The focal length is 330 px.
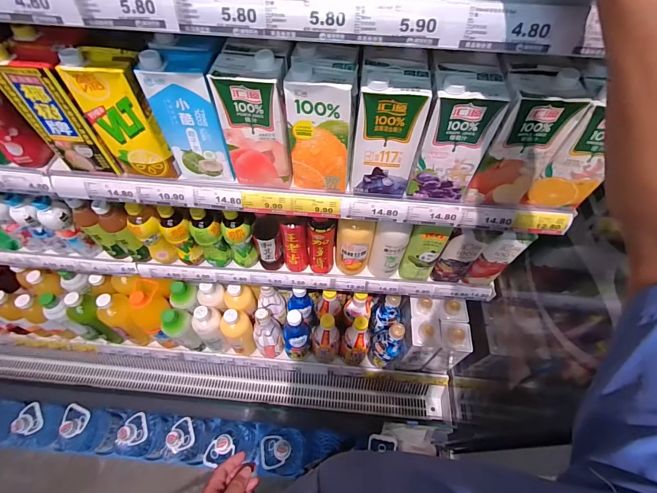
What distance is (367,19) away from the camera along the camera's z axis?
334 mm

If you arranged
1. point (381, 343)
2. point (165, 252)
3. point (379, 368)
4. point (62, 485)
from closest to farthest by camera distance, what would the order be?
1. point (165, 252)
2. point (381, 343)
3. point (379, 368)
4. point (62, 485)

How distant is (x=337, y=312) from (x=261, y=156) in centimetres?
61.3

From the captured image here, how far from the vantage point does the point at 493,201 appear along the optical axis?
1.813 ft

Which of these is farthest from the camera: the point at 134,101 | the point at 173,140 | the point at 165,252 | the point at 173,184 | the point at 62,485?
the point at 62,485

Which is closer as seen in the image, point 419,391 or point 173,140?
point 173,140

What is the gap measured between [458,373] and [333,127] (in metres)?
0.903

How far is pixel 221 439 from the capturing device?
104.0 centimetres

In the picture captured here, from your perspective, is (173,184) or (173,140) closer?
(173,140)

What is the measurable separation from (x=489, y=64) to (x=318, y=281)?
1.878 ft

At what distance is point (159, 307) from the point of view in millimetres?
974

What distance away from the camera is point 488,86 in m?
0.422

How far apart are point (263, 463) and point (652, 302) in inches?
42.70

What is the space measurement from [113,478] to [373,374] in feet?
3.685

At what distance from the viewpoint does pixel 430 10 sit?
0.326 m

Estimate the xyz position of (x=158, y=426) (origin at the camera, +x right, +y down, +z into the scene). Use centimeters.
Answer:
(-59.1, 62.5, 115.2)

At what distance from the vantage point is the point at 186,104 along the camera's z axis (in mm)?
470

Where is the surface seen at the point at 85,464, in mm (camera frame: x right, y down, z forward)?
(-913, 820, 1247)

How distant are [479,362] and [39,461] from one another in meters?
1.557

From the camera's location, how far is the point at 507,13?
32.3 cm

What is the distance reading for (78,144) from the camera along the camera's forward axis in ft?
1.728

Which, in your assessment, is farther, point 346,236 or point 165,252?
point 165,252

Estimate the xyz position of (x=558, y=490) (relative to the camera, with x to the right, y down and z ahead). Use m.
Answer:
(0.153, 0.163, 0.221)
